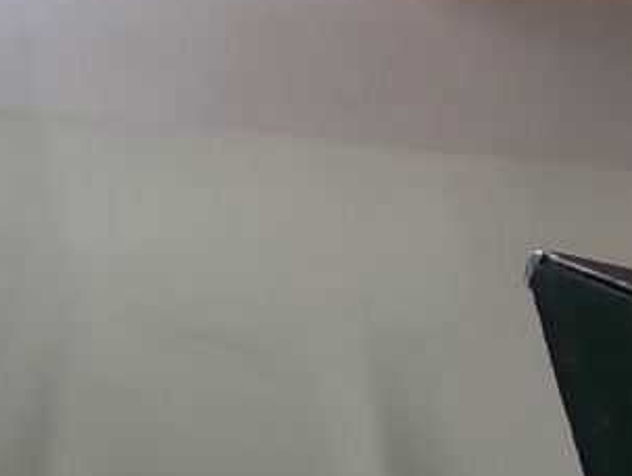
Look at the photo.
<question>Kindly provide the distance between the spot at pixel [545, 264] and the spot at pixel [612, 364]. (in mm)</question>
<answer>approx 20 mm</answer>
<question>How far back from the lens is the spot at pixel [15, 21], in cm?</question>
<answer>Around 25.8 cm.</answer>
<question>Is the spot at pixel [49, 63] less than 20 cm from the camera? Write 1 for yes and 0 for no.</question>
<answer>0</answer>
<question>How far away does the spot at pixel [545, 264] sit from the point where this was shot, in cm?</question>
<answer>Somewhere near 10.8 cm.</answer>
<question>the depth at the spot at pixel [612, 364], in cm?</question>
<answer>Looks like 9.1 cm.</answer>
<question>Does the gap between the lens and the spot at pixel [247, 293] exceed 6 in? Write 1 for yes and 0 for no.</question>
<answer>1</answer>
